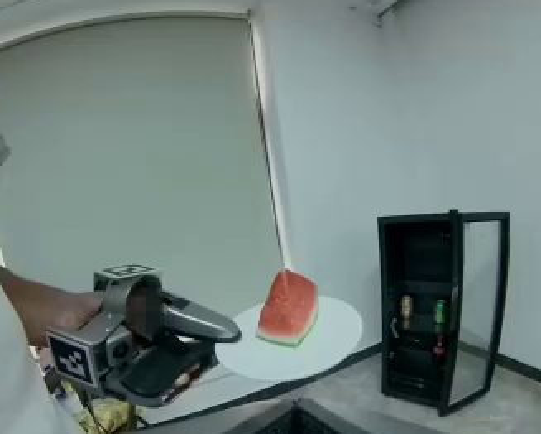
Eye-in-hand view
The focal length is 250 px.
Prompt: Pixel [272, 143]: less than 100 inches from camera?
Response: Yes.

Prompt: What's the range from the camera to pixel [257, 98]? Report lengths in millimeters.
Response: 1651 millimeters.

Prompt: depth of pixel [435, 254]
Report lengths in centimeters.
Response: 117.5 centimeters.

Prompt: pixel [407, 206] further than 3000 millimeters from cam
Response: No.

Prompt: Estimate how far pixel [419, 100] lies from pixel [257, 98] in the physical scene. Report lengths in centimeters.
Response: 112.4 centimeters.

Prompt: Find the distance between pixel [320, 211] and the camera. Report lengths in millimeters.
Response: 1512 millimeters.

